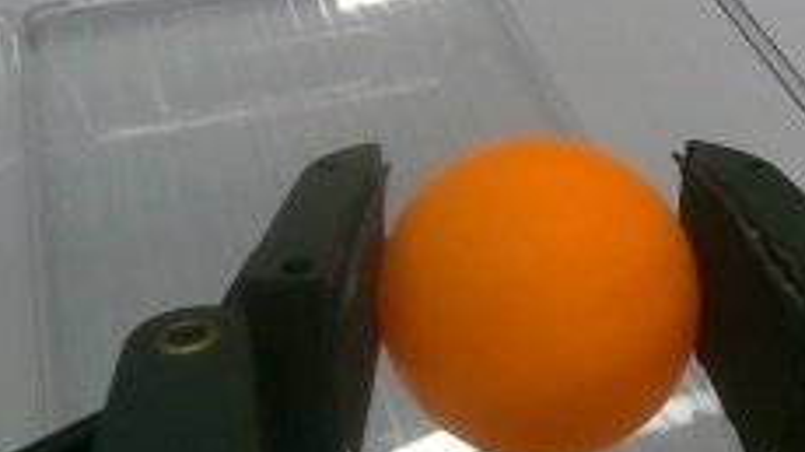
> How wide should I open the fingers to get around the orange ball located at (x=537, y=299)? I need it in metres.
roughly 0.035 metres
